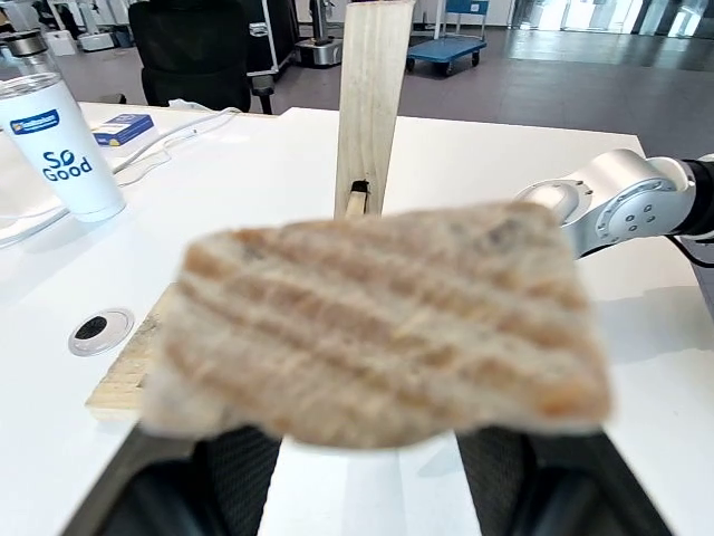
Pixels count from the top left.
Operator: Would the spot at pixel (x=577, y=345) be more than 4 cm from the camera in this shot? True or false?
Robot: true
Operator: Would the spot at pixel (x=324, y=288) be more than 10 cm from the camera in this shot? True or false?
Robot: false
Operator: Would the spot at pixel (x=152, y=64) be more than 90 cm from the camera in this shot? True or false?
Robot: true
Operator: Would the spot at pixel (x=515, y=307) be more than 10 cm from the camera in this shot? True or false?
Robot: false
Operator: Would the spot at pixel (x=151, y=211) be more than 80 cm from the camera in this shot? True or false?
Robot: false
